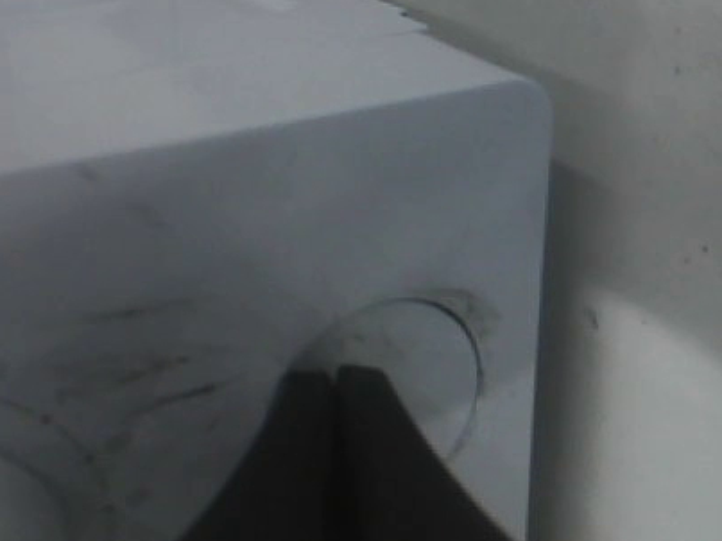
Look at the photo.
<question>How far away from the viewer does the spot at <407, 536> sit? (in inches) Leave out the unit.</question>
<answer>3.1</answer>
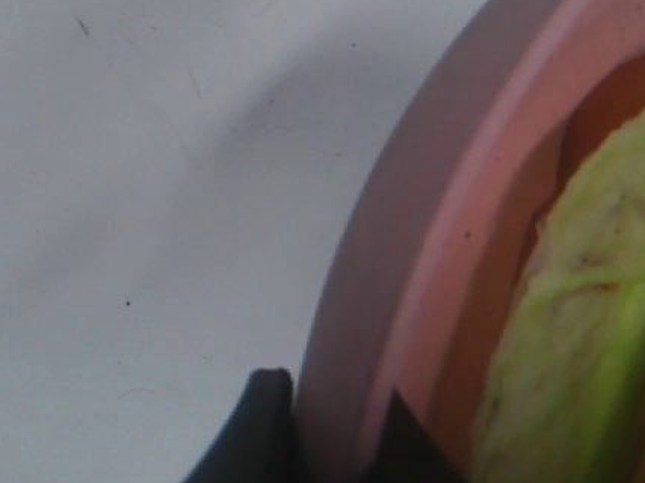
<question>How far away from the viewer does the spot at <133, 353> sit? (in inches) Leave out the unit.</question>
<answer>11.1</answer>
